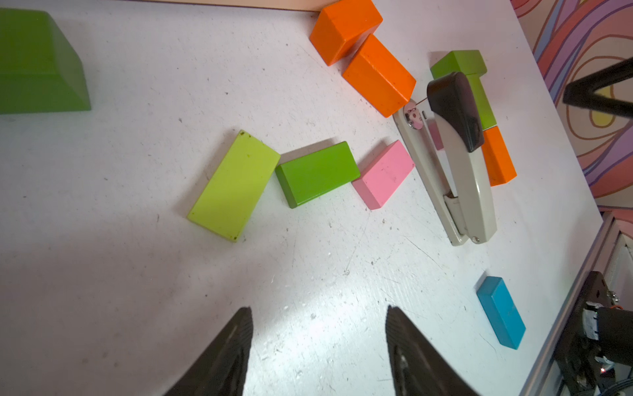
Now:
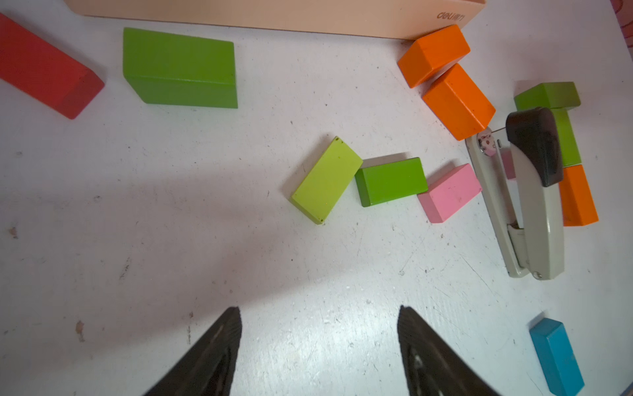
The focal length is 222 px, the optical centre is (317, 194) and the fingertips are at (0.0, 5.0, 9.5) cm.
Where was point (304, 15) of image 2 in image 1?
out of view
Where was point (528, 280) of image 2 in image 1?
[469, 245]
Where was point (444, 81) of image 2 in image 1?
[360, 54]
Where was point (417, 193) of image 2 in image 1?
[351, 181]
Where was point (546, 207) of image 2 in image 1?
[474, 171]
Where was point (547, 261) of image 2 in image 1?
[482, 224]
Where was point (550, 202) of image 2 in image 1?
[476, 166]
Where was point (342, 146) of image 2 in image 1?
[250, 141]
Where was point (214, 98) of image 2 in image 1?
[41, 98]
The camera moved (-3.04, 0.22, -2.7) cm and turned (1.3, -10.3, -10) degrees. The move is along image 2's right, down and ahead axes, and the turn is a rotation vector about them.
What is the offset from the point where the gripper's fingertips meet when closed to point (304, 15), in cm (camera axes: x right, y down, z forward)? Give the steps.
Match in image 1: out of view, so can't triangulate
Depth ≈ 17.2 cm
Right of the camera ≈ -1.1 cm
Down from the camera ≈ -13.0 cm
From the fingertips = (right, down, depth) − fingertips = (-1.1, -13.0, 17.2) − (0.0, 5.0, 9.5) = (-1.1, -18.0, 7.7) cm
If I closed now, would that point be between the fingertips? no
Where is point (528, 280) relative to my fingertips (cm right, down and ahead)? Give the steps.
Match in image 1: (469, 245)
Lens distortion: small, but non-square pixels can throw off triangulation
Depth ≈ 23.2 cm
Right of the camera ≈ 22.1 cm
Down from the camera ≈ 8.4 cm
From the fingertips = (right, down, depth) − fingertips = (22.1, 8.4, 23.2) − (0.0, 5.0, 9.5) = (22.1, 3.4, 13.7) cm
If I closed now, would that point be between the fingertips? no
